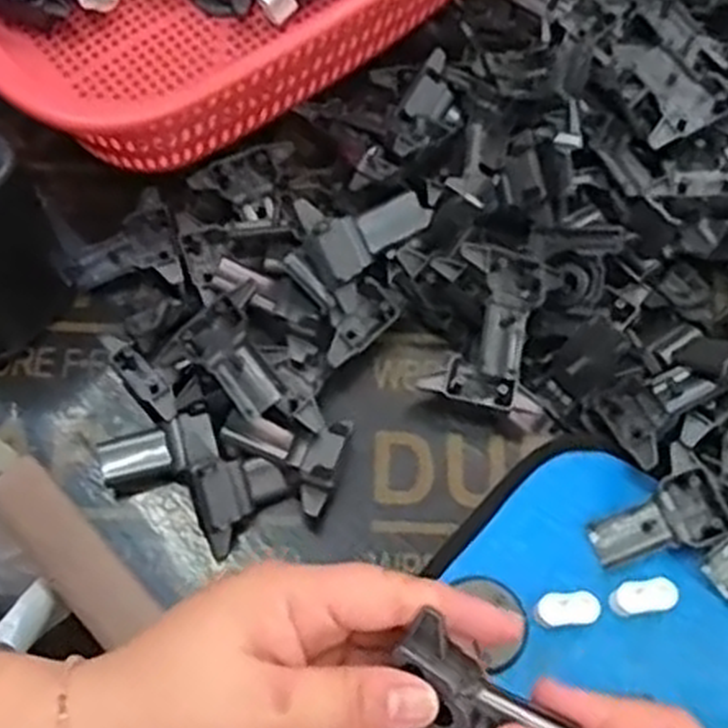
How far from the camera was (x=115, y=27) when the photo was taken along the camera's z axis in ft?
1.763

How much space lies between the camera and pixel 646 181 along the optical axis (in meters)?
0.484

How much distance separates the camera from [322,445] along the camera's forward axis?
1.420 feet

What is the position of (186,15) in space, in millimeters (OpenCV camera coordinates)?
(-106, -203, 547)

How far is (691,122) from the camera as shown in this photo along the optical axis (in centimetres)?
49.3

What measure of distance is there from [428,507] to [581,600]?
3.11 inches

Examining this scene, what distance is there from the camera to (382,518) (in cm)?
43.7

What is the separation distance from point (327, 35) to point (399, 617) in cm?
29.5

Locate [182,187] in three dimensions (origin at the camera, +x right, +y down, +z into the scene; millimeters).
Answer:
(-99, -93, 496)

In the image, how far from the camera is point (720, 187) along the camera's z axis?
0.482 m

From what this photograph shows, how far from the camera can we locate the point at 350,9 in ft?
1.481

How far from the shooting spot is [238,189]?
503mm

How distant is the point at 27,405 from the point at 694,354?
12.82 inches

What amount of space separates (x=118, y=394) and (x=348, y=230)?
13.9 centimetres

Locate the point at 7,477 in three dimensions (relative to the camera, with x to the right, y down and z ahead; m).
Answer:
(-0.173, 0.056, 0.435)

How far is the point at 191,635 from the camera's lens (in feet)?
0.912
